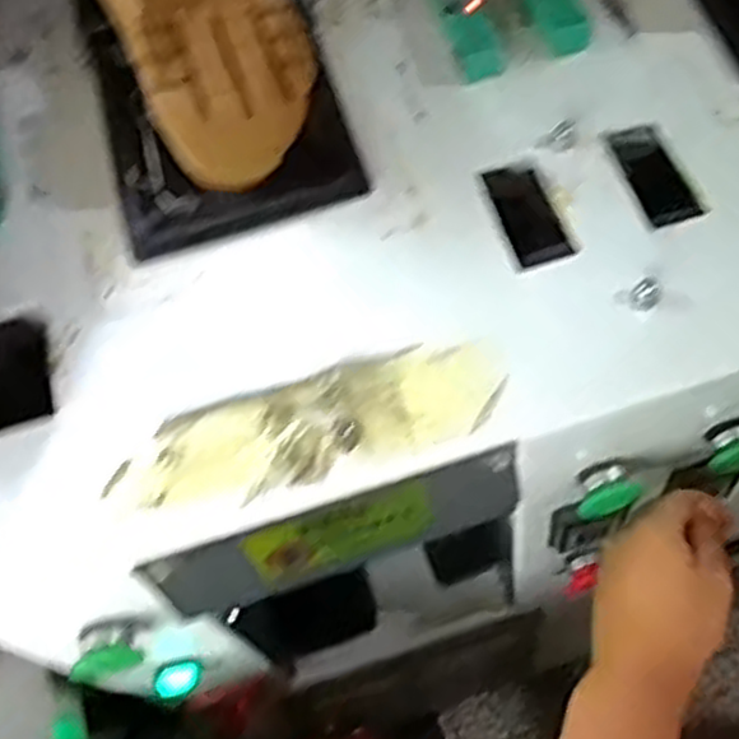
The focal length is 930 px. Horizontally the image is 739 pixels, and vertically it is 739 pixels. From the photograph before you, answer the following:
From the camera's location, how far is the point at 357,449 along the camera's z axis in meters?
0.49

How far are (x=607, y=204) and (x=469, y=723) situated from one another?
95.3 cm

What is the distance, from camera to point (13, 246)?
0.58m

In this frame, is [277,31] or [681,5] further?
[681,5]

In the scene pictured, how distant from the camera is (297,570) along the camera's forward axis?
1.731 feet

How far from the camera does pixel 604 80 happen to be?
58.2cm

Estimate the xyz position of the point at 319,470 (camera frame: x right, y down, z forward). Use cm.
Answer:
(-2.4, 5.2, 48.9)

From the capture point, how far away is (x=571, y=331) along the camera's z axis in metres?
0.50

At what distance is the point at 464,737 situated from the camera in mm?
1278

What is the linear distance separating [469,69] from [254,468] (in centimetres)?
29.9

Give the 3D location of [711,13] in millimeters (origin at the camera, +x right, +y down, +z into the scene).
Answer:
(229, -237, 594)

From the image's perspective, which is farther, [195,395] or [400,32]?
[400,32]

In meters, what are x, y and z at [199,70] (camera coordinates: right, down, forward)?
(-0.092, -0.166, 0.515)

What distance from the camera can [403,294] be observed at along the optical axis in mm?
525

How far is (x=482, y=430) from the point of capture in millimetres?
490

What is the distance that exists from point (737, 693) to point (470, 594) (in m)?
0.62

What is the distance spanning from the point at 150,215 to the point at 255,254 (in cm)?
6.8

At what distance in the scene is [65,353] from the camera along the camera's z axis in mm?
540

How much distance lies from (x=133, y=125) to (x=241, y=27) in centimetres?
11.2

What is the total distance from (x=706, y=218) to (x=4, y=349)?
1.407 feet

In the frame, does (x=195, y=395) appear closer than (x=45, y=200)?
Yes
